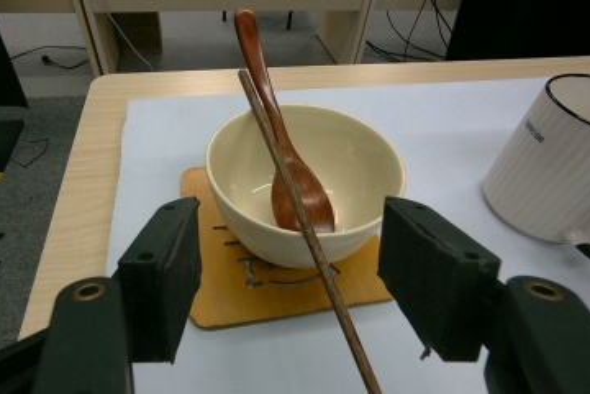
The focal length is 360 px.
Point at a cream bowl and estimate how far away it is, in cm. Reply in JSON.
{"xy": [348, 153], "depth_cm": 26.0}
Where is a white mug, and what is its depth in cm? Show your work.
Pixel: (548, 176)
Opposite edges: (546, 82), (546, 240)
Size in pixels = 240 - 82 = 158 px
Real size ≈ 11.3 cm
Depth = focal length * real size / size in pixels = 360 * 11.3 / 158 = 25.7 cm
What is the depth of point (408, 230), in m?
0.085
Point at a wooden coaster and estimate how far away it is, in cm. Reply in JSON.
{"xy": [253, 291], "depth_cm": 22.6}
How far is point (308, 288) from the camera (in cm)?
23.0
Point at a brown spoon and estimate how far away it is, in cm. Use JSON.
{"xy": [312, 192], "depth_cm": 23.5}
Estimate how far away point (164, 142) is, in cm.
33.3
